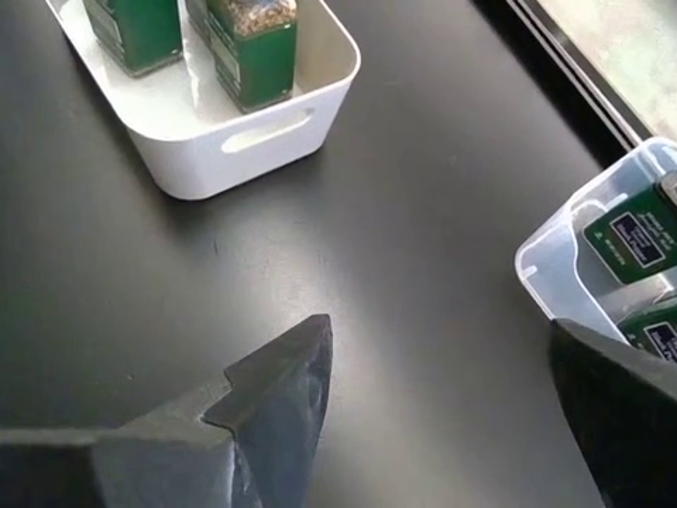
Input: After the wrist spins the camera 360 degrees about its viewing axis, where does the dark green spice tin at (x=663, y=226) appear, left or right?
Output: Right
Input: If the robot turns its camera a little to the right, does the dark green spice tin at (x=663, y=226) move toward the middle of the view?
Output: Yes
